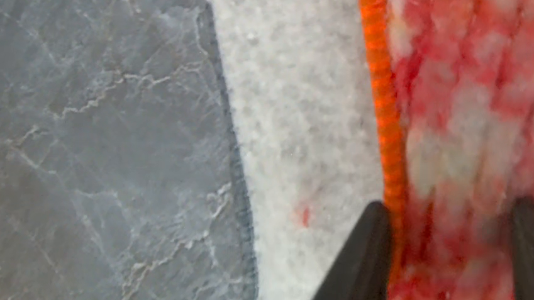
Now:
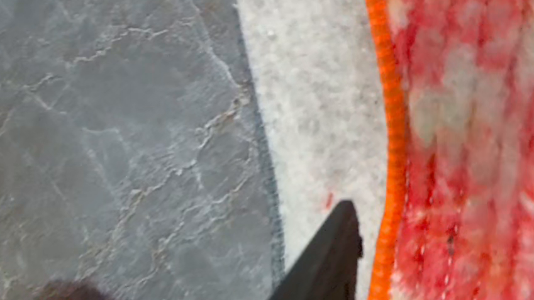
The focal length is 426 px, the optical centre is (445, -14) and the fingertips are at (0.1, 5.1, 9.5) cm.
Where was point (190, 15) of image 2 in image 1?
[196, 59]
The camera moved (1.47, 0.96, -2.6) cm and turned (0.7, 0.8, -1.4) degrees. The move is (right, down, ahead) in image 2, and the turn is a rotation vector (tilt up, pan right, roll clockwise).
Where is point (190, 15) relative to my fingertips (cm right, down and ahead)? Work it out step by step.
Same point in image 1: (196, 59)
Lens distortion: small
Without the rotation = (196, 59) rotated by (-0.7, -0.8, 1.4) degrees = (186, 59)
Parallax in y = 59 - 15 = 44 px
Pixels from centre = 59 - (-14) = 73 px
Depth = (focal length * move down - pixels from centre * move ahead) / parallax = (426 * 0.96 - 73 * (-2.6)) / 44 = (408.96 - (-189.8)) / 44 = 598.76 / 44 = 13.6 cm
Right of the camera = (x - centre x) * depth / focal length = (190 - 445) * 13.6 / 426 = -8.1 cm
Down from the camera = (y - centre y) * depth / focal length = (15 - (-14)) * 13.6 / 426 = 0.9 cm
Offset = (right, down, depth) - fingertips = (-8.1, 0.9, 13.6) - (0.1, 5.1, 9.5) = (-8.2, -4.2, 4.1) cm
Would closing now pinch that exact spot? no
